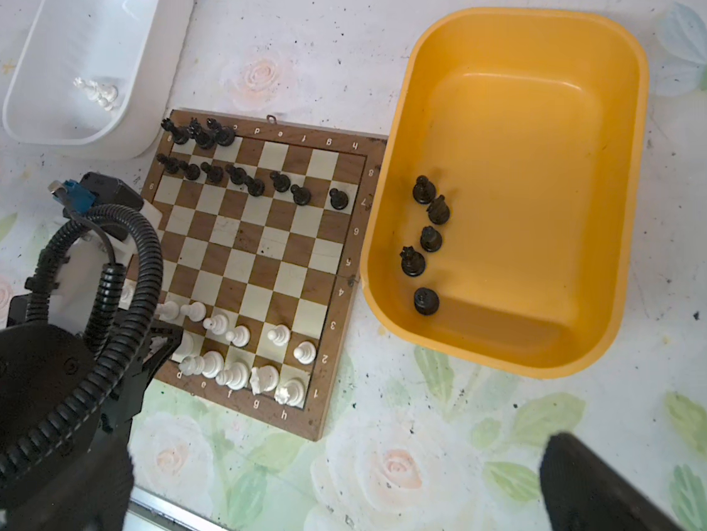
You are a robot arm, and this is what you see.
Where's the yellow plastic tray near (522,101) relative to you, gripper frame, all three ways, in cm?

Right by 16.4 centimetres; up by 0.5 centimetres; forward by 30.2 centimetres

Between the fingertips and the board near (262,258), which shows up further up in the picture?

The board near (262,258)

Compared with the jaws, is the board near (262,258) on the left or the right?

Left

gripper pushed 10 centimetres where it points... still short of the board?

Yes

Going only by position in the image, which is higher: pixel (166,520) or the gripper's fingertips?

The gripper's fingertips

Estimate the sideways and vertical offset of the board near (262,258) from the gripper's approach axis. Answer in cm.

Left by 6.3 centimetres; down by 11.4 centimetres

